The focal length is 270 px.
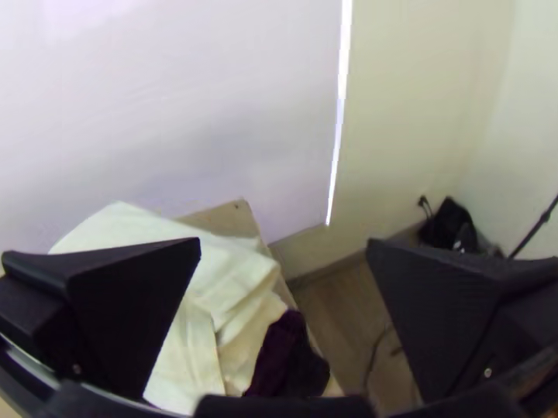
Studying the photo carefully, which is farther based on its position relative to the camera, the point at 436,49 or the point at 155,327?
the point at 436,49

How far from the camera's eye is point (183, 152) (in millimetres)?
579

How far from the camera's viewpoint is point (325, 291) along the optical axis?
1406 mm

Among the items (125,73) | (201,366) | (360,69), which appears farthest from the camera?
(360,69)

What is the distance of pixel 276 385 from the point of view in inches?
12.27

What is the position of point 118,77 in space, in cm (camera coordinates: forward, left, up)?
(40.1, 31.5, 24.3)

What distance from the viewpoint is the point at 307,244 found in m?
1.070

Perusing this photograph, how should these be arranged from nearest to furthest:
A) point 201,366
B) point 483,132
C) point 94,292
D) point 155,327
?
1. point 94,292
2. point 155,327
3. point 201,366
4. point 483,132

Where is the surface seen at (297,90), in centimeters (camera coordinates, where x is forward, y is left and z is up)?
(57.0, -4.1, 27.3)

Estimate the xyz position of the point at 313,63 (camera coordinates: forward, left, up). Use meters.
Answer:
(0.533, -0.077, 0.326)

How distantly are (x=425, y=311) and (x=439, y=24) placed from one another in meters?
0.851

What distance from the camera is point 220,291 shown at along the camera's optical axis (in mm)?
268

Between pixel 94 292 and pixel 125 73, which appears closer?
pixel 94 292

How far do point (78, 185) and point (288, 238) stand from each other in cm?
72.2

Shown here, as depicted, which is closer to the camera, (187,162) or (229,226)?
(229,226)

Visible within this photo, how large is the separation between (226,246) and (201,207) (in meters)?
0.441

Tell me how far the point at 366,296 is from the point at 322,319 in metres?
0.273

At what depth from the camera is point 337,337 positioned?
4.099 feet

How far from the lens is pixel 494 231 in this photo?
121.1 centimetres

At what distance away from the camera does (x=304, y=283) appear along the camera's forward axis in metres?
1.385

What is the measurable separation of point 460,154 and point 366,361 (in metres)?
1.154

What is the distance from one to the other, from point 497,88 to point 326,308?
4.677 feet

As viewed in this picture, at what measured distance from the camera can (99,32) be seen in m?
0.320
